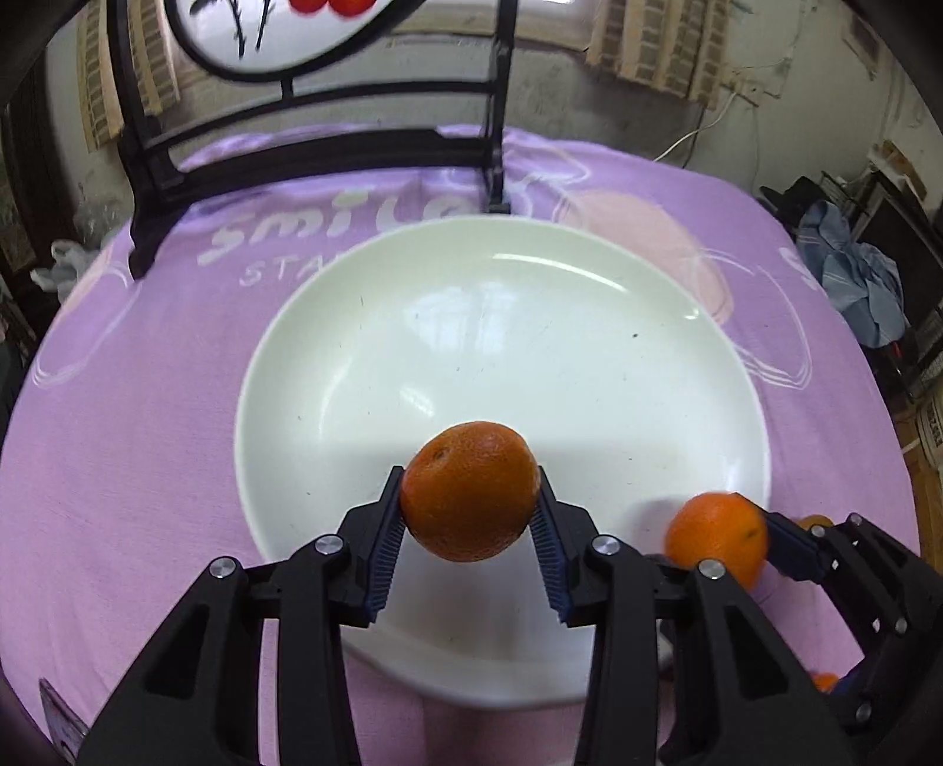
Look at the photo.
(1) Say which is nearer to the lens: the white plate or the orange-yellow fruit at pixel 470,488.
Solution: The orange-yellow fruit
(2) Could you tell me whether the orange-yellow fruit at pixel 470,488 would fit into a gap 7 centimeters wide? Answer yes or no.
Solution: Yes
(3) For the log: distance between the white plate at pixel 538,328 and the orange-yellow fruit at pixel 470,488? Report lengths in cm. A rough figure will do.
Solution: 13 centimeters
